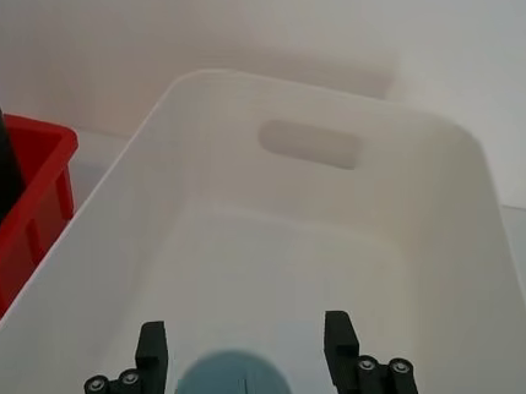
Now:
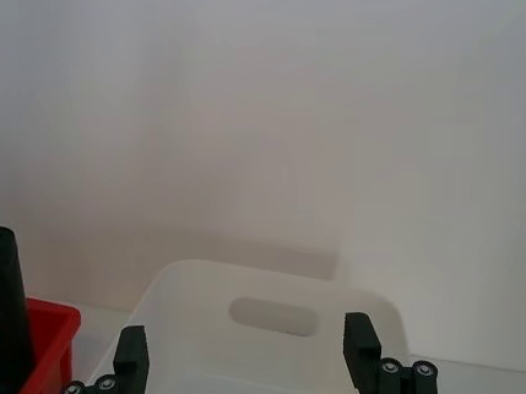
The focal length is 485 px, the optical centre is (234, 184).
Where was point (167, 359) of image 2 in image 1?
[181, 190]
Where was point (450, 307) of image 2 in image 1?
[519, 143]
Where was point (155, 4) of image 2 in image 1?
out of view
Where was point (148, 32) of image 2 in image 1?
out of view
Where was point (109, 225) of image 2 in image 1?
[108, 31]
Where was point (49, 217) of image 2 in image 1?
[33, 19]
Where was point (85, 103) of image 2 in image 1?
out of view
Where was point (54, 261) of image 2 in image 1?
[45, 76]
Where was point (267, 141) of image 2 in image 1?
out of view
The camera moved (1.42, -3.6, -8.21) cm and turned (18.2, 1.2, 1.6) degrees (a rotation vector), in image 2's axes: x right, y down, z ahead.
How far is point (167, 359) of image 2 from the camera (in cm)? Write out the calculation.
In image 1: (181, 190)
Lens distortion: small
Corrected for the turn = (181, 190) rotated by (-18.2, -1.2, -1.6) degrees = (170, 352)
Disparity in y = 352 − 359 = -7 px, too small to triangulate
Depth ≈ 42.5 cm
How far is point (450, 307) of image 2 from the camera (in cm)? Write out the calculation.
In image 1: (519, 143)
Lens distortion: small
Corrected for the turn = (519, 143) rotated by (-18.2, -1.2, -1.6) degrees = (512, 291)
Disparity in x = 512 − 450 = 62 px
Pixels from centre = 512 − 234 = 278 px
Depth = (focal length × move right − pixels from centre × move ahead) ÷ disparity = (485 × 1.42 − 278 × (-8.21)) ÷ 62 = (688.7 − (-2282.38)) ÷ 62 = 2971.08 ÷ 62 = 47.9 cm
